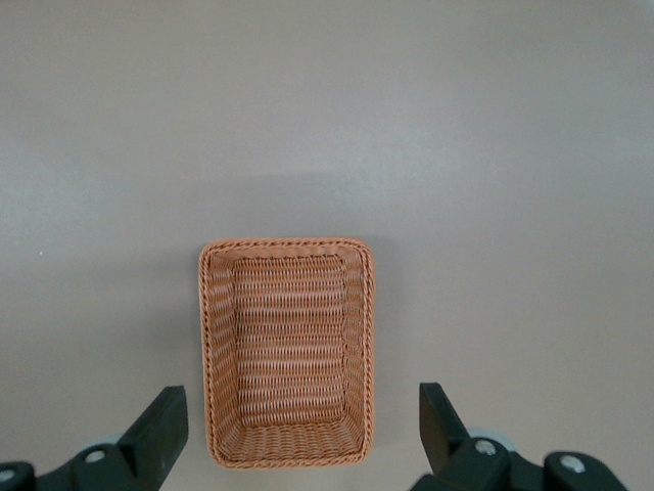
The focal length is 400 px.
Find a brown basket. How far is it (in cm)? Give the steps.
Pixel: (287, 306)
Edge pixels: (285, 238), (289, 465)
Apparent size = √((289 - 285)² + (465 - 238)²) = 227 px
Physical size ≈ 33.9 cm
Distance from the camera = focal length × physical size / apparent size = 400 × 33.9 / 227 = 59.7 cm
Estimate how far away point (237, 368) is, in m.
0.625
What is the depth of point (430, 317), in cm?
62.9
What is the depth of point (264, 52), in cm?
58.2
